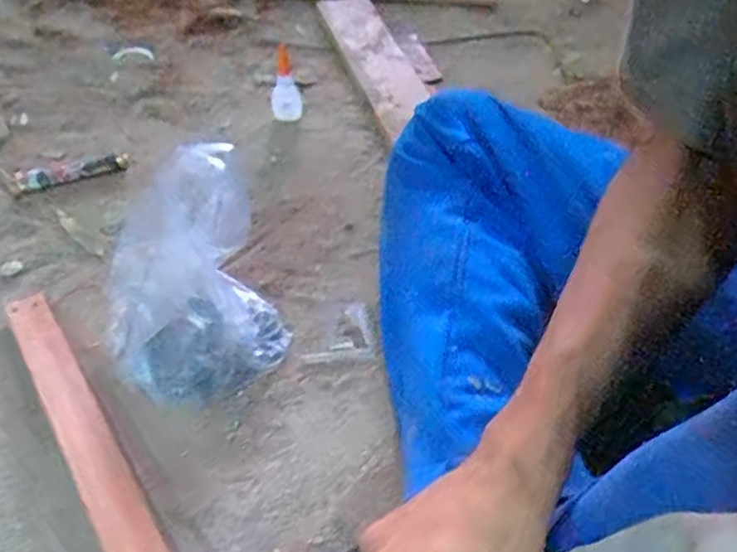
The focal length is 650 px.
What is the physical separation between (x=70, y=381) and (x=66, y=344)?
1.52 inches

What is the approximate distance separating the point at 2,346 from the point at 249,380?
234 millimetres

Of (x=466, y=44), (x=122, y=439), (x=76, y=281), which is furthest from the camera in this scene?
(x=466, y=44)

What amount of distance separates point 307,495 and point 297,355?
12.5cm

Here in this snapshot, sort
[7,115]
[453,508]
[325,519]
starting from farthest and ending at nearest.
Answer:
[7,115], [325,519], [453,508]

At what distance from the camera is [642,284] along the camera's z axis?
0.350 metres

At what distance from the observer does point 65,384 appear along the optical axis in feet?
1.894

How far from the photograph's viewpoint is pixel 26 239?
2.255 feet

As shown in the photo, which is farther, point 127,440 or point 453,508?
point 127,440

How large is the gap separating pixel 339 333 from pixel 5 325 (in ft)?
1.025

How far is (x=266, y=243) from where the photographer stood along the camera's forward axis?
0.665m

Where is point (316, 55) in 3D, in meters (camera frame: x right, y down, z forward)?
(-0.070, -0.297, 0.869)

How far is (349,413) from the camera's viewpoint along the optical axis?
55.2cm

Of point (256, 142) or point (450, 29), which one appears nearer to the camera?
point (256, 142)

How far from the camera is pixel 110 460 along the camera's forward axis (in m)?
0.535

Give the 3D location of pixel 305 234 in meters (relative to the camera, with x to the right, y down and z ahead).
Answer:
(-0.066, -0.044, 0.682)

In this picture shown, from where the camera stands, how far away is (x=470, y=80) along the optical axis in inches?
35.50

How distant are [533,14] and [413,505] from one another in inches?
33.37

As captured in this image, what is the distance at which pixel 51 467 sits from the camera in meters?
0.535

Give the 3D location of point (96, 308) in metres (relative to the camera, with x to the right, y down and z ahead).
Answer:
(-0.255, 0.031, 0.607)

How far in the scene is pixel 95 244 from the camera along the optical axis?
2.223 ft

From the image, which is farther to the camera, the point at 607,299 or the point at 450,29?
the point at 450,29

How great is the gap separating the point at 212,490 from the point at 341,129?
1.511 feet
